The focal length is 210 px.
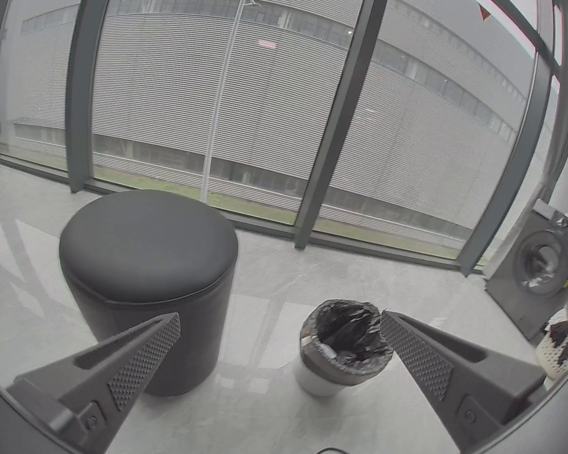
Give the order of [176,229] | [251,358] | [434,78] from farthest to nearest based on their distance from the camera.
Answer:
[434,78]
[251,358]
[176,229]

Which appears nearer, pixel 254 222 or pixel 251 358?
pixel 251 358

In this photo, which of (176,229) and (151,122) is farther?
(151,122)

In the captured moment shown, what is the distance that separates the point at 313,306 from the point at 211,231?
2.139ft

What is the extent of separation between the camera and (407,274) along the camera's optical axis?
1274 millimetres

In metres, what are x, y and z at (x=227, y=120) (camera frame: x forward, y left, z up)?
(0.993, 0.289, 0.548)

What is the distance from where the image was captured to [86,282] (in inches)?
8.73

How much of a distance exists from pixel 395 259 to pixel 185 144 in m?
1.519

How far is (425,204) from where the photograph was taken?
4.162 ft

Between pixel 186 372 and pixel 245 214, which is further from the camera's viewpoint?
pixel 245 214

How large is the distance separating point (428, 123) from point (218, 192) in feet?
4.243

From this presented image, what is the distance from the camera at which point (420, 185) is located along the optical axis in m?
1.194

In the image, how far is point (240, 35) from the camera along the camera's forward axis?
2.543ft

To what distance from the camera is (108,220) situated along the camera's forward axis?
0.285 metres

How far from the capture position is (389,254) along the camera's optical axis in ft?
4.467

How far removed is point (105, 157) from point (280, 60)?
3.868 feet

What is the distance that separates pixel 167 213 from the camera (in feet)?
1.179

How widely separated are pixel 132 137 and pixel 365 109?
4.285ft

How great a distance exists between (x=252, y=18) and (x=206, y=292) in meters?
1.180

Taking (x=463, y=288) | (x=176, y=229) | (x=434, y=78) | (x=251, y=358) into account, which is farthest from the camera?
(x=463, y=288)

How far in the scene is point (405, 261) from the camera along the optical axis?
4.607 ft

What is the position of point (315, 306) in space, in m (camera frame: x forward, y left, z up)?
(0.896, -0.138, -0.344)

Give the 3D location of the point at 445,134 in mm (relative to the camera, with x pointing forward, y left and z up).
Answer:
(1032, -986, 540)
